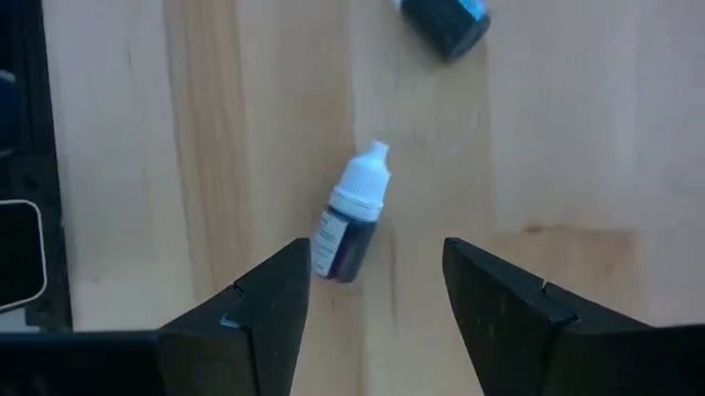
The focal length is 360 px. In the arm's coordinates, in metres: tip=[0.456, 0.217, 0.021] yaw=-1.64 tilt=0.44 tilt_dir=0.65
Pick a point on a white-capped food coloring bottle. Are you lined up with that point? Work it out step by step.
White-capped food coloring bottle: at (353, 216)
Spot straight below the gripper: (398, 247)
Error right in the image: about -0.012 m
Error up in the image: about 0.012 m
Image right, in the arm's axes = (cos(yaw), sin(yaw)) = (cos(-1.64), sin(-1.64)) = (-0.069, -0.998)
Image up, in the arm's axes = (-sin(yaw), cos(yaw)) = (0.998, -0.069)
Move = error right * image right + error up * image up = -0.012 * (-0.069, -0.998) + 0.012 * (0.998, -0.069) = (0.013, 0.011) m
Goal = tip + move = (0.456, 0.217) + (0.013, 0.011) = (0.469, 0.228) m
Length of the move = sqrt(0.013^2 + 0.011^2) = 0.017 m
Lined up (within 0.02 m)? 0.017 < 0.02, so yes
